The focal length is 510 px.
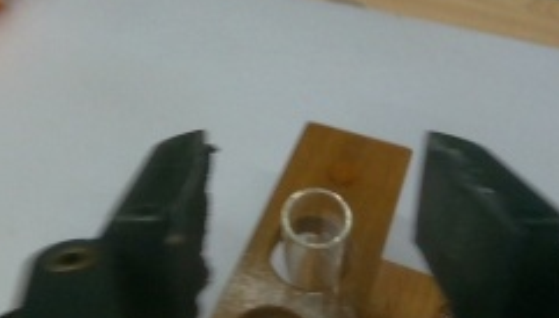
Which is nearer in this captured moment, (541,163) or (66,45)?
(541,163)

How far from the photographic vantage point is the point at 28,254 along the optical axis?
0.231 metres

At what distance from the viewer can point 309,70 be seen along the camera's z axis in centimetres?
31.1

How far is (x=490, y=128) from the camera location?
27.6 cm

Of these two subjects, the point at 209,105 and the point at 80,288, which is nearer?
the point at 80,288

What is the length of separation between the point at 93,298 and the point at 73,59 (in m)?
0.299

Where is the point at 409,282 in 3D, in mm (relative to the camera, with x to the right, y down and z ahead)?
(51, 48, 201)

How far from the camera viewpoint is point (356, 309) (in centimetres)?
12.2

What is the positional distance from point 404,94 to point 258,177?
10.3 cm

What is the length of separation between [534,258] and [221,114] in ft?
0.759

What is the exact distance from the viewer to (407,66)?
0.312 meters

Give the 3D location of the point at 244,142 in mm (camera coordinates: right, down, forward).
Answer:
(-19, -9, 273)

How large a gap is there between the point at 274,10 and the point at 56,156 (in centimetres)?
17.8

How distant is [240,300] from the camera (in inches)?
4.89

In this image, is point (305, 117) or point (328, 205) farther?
point (305, 117)

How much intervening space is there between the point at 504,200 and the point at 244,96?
0.761 ft

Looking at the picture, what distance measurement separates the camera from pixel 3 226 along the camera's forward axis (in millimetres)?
241

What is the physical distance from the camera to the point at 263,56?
321 mm

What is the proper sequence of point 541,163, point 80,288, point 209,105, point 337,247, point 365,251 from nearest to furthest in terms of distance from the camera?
1. point 80,288
2. point 337,247
3. point 365,251
4. point 541,163
5. point 209,105

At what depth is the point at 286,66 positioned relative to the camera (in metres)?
0.313

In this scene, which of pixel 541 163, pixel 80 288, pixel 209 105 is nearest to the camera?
pixel 80 288

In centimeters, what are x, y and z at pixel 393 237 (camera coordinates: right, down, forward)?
(5.2, 3.6, 23.3)
